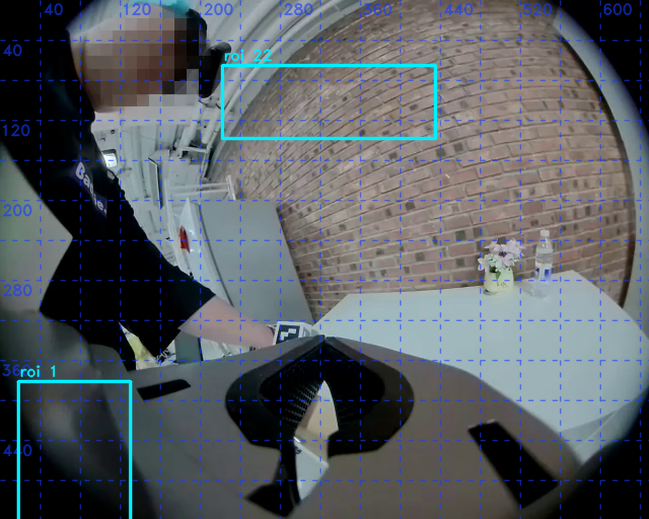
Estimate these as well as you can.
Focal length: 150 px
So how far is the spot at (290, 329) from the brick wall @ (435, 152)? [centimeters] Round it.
79

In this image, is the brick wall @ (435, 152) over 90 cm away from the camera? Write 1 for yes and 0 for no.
0

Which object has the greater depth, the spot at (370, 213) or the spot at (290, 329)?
spot at (370, 213)

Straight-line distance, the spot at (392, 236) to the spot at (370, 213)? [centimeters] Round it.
15

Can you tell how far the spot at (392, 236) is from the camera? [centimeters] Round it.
69

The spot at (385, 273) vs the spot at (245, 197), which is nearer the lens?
spot at (385, 273)

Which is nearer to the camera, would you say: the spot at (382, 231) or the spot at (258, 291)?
spot at (382, 231)

